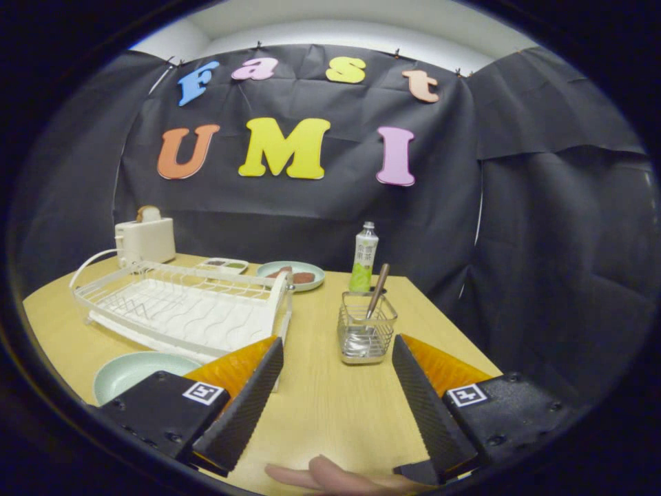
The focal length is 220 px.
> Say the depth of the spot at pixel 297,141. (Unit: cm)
Its depth is about 78.5 cm.
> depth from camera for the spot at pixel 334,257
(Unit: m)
About 0.877 m.
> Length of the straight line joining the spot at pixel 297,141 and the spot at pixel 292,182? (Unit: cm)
20.2 cm or so.
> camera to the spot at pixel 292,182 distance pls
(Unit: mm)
About 815 mm from the camera.
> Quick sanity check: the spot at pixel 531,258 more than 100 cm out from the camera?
Nope.
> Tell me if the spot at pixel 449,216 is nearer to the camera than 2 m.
Yep.
